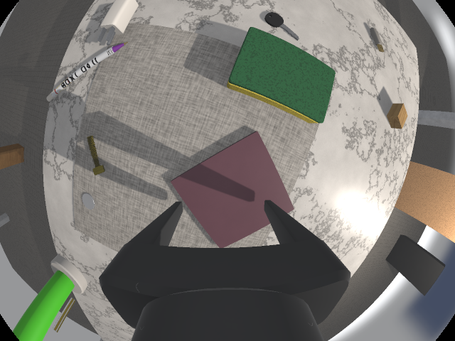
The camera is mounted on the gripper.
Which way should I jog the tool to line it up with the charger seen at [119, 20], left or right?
left
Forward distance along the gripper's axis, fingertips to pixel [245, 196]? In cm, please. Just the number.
0.6
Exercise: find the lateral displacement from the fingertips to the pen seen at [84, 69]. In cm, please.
left 15.6
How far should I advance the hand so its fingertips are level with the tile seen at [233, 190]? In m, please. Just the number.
0.005
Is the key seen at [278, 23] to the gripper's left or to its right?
right
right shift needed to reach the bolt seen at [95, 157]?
No
